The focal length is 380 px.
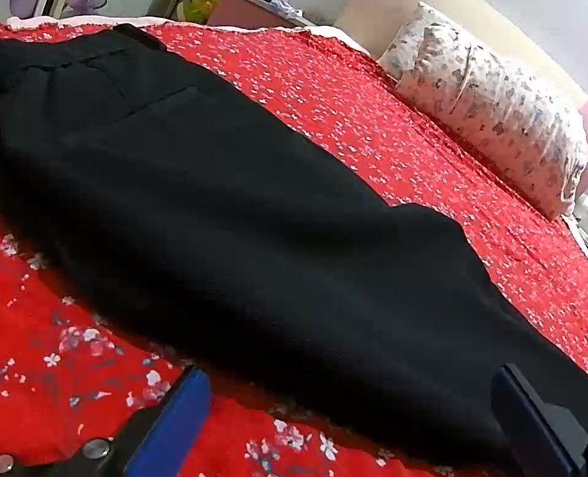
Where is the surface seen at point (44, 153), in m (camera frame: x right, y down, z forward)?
(-0.107, -0.038, 0.133)

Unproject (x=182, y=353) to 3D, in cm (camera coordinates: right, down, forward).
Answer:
(-3.9, 3.9, 12.3)

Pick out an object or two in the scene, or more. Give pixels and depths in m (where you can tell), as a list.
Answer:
- red bedspread (16,359)
- floral pillow (499,114): 0.954 m

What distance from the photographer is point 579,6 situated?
47.70 inches

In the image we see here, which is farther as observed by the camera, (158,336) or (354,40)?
(354,40)

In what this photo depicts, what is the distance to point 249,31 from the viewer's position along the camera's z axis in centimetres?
72.2

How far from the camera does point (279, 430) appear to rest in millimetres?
116

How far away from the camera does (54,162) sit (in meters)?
0.132

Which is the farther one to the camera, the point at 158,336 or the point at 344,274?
the point at 344,274

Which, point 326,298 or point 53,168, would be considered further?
point 326,298

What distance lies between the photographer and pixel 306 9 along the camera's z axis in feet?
5.292

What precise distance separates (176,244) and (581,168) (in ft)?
4.239

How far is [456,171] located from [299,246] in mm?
665

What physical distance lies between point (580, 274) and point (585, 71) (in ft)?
4.270

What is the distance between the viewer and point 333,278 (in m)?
0.195

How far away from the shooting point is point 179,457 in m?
0.083

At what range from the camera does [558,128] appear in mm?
936

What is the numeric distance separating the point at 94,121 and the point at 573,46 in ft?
6.736
